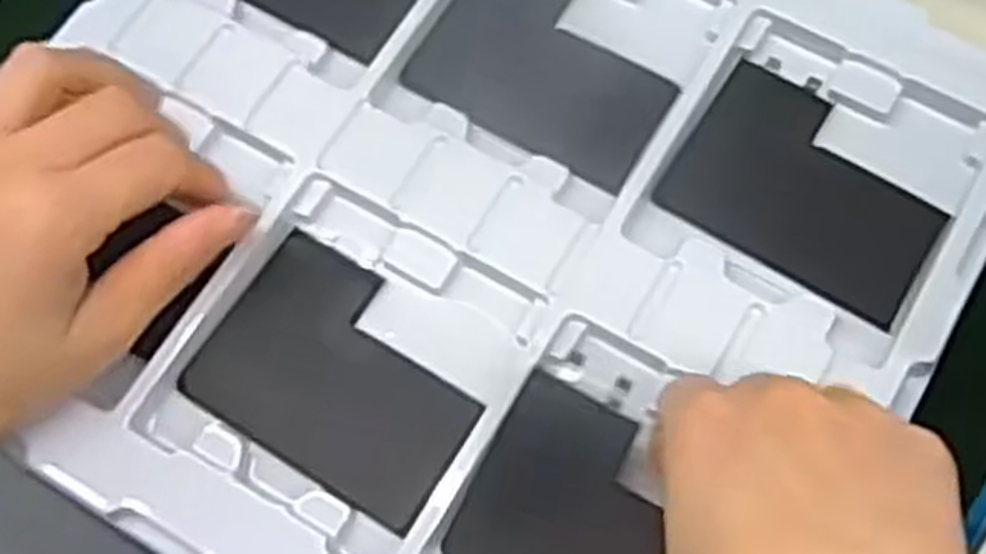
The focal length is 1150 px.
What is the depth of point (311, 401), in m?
0.359
